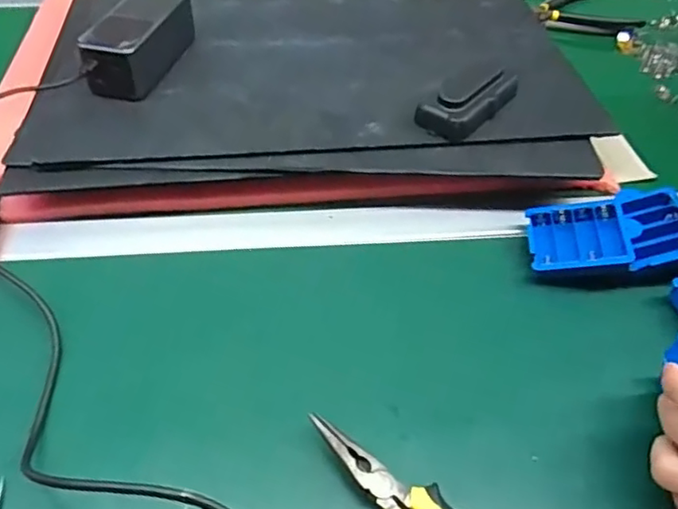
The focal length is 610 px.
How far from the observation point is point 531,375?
0.41 metres

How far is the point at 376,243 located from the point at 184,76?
24.1 centimetres

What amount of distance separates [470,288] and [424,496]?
0.579 ft

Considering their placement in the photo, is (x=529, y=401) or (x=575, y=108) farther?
(x=575, y=108)

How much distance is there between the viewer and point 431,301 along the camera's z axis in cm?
45.5

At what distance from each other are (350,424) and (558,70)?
385mm

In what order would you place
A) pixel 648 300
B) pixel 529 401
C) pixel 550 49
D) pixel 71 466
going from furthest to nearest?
pixel 550 49, pixel 648 300, pixel 529 401, pixel 71 466

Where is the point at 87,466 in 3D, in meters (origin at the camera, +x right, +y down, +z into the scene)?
(-0.146, 0.123, 0.350)

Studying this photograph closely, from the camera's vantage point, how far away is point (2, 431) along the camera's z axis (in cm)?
36.1

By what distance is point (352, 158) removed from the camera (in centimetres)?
48.6

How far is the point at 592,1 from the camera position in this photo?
0.75 meters

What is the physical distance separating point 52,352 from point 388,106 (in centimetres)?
32.9

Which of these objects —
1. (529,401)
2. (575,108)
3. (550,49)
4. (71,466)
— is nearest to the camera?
(71,466)

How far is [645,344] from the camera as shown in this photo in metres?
0.42

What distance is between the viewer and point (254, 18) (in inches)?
24.79

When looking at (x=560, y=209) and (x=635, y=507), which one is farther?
(x=560, y=209)

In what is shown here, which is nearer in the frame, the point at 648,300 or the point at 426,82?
the point at 648,300

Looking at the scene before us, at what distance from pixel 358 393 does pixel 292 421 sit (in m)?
0.05

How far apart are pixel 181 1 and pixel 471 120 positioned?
11.58 inches

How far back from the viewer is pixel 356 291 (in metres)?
0.46

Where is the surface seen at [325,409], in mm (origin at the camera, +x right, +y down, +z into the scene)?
(-9, 101, 397)

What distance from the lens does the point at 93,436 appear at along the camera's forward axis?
366 mm

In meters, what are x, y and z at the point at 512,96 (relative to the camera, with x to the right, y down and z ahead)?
(0.153, -0.140, 0.536)
